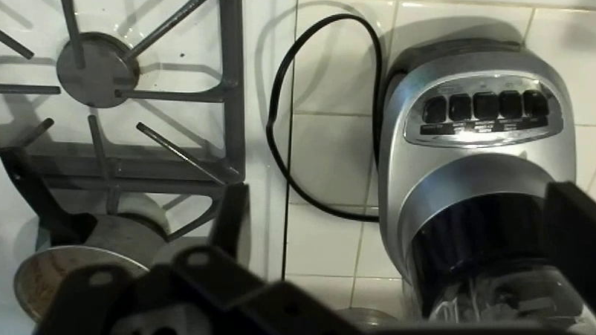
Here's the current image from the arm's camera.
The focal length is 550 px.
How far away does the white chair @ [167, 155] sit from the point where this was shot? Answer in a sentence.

I can't spot any white chair.

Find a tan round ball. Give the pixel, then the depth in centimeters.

I can't spot any tan round ball.

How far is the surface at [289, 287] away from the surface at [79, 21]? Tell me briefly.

~45.1 cm

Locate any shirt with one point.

This photo doesn't show any shirt.

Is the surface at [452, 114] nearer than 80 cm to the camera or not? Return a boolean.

true

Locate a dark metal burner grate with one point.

[232, 36]

